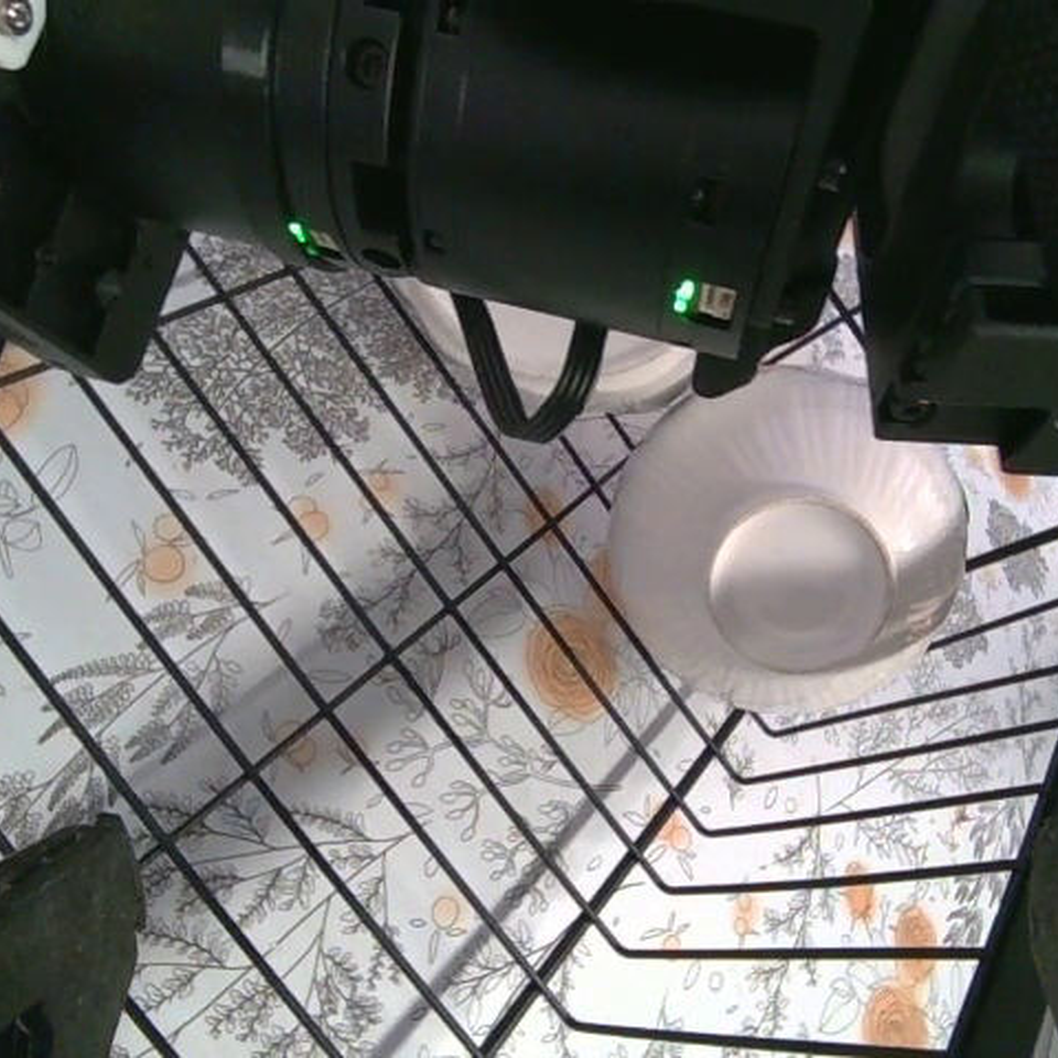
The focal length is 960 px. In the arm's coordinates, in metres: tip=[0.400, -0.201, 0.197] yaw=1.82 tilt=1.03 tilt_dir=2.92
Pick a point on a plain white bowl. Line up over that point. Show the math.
Plain white bowl: at (787, 519)
Going straight down, the gripper lands at: (131, 930)
Gap right in the picture: about 0.136 m
Gap up in the picture: about 0.108 m
Picture right, in the arm's axes = (cos(yaw), sin(yaw)) = (cos(1.82), sin(1.82)) = (-0.247, 0.969)
Picture up, in the arm's axes = (-sin(yaw), cos(yaw)) = (-0.969, -0.247)
Move = gap right * picture right + gap up * picture up = 0.136 * (-0.247, 0.969) + 0.108 * (-0.969, -0.247) = (-0.138, 0.105) m
New position = tip + move = (0.400, -0.201) + (-0.138, 0.105) = (0.262, -0.096) m
Distance to move = sqrt((-0.138)^2 + 0.105^2) = 0.173 m
Lined up before the move (within 0.02 m)? 0.173 >= 0.02, so no
